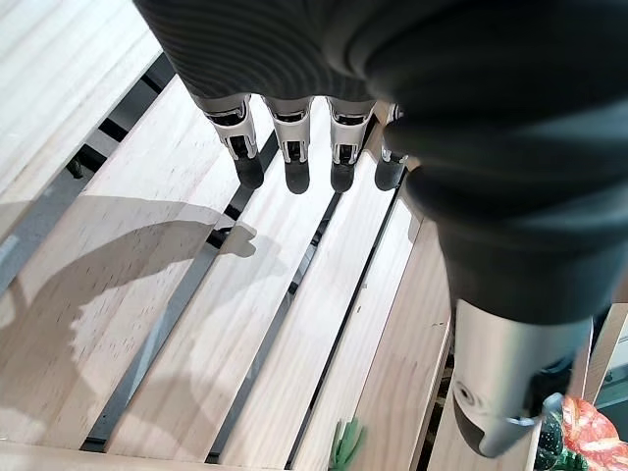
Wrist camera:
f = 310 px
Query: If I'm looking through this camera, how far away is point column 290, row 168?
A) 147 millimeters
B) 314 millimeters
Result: A
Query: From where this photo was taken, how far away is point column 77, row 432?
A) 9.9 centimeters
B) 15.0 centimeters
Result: B
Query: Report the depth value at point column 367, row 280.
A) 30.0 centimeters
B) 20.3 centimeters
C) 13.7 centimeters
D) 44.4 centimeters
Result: A
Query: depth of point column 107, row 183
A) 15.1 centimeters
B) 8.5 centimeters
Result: A
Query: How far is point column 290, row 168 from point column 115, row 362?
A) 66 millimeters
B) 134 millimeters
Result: B
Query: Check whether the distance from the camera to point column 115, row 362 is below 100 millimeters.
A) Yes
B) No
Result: B
